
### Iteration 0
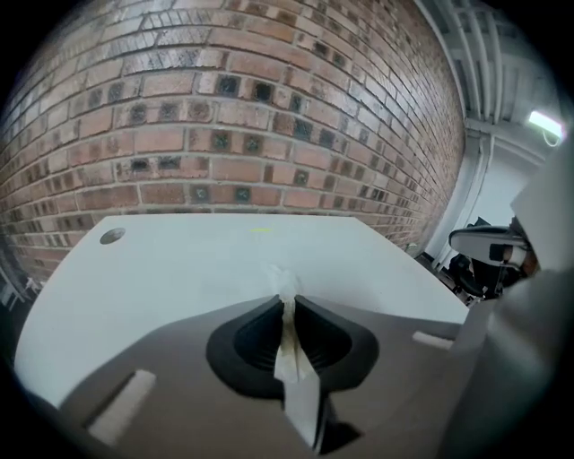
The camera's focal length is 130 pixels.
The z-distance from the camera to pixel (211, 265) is 6.9 inches.

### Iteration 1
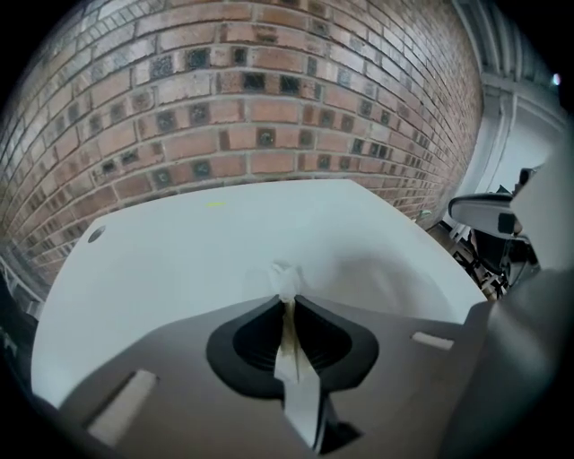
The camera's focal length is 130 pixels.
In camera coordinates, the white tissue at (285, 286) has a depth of 5.4 inches.
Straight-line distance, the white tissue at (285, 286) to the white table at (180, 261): 5.2 inches.
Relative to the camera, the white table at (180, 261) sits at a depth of 5.6 inches.

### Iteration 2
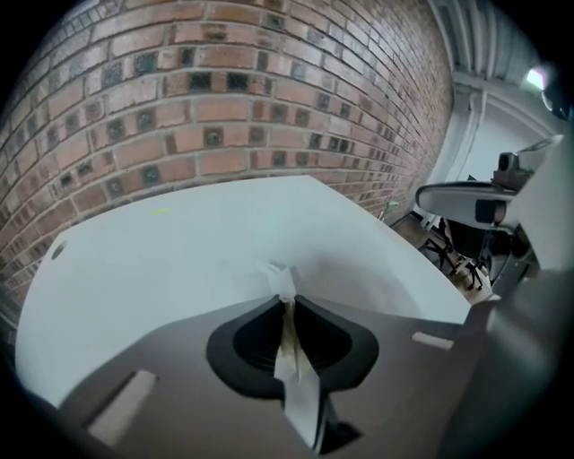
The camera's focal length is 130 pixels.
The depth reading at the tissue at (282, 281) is 5.6 inches.
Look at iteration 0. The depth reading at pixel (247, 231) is 10.6 inches.
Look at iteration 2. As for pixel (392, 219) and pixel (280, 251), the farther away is pixel (392, 219).
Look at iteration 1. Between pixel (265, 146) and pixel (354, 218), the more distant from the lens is pixel (265, 146).
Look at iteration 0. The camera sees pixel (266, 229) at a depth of 11.6 inches.
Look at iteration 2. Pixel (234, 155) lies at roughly 11.4 inches from the camera.
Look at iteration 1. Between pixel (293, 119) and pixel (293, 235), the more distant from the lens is pixel (293, 119).
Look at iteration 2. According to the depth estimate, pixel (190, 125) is 8.0 inches from the camera.
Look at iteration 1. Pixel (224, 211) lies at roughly 8.9 inches from the camera.
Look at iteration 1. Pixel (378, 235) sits 7.9 inches from the camera.
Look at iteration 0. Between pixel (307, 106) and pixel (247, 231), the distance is 12.9 inches.
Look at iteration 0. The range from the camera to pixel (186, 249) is 7.4 inches.
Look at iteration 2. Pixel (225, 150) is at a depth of 10.7 inches.
